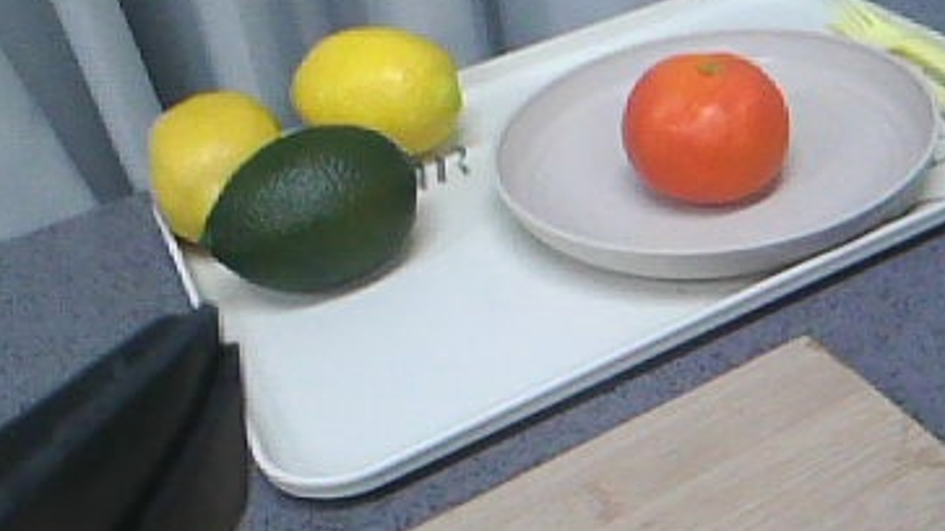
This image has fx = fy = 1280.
Q1. How far apart are the jaw tips and the orange at (704, 123) (inches)? Round it. Return JSON.
A1. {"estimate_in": 16}

Q2. Is the tray at (373, 381) rightward of where the gripper currently is? Return JSON.
A2. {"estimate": false}

Q3. how far in front of the tool tip is the tray at (373, 381), along the approach
[inches] Round it. Return JSON.
A3. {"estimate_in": 12}

